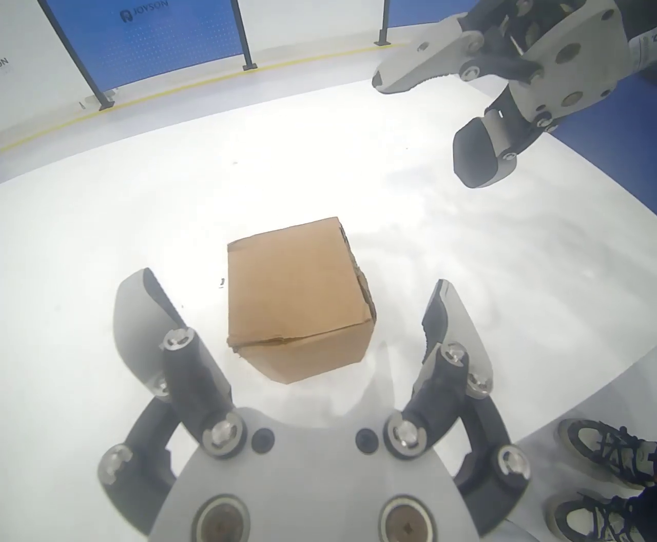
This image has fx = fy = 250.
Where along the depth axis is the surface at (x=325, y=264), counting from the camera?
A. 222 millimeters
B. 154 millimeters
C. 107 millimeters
B. 154 millimeters
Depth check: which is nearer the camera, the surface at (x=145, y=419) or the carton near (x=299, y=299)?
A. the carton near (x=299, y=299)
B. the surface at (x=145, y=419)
B. the surface at (x=145, y=419)
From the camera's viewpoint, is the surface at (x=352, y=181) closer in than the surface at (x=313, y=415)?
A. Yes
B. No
B. No
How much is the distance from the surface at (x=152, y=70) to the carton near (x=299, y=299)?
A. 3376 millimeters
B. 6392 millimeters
A. 3376 millimeters
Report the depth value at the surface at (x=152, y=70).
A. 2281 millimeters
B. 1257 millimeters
A. 2281 millimeters
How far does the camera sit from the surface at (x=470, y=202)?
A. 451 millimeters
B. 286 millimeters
B. 286 millimeters
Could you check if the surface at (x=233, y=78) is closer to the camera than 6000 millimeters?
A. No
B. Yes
B. Yes
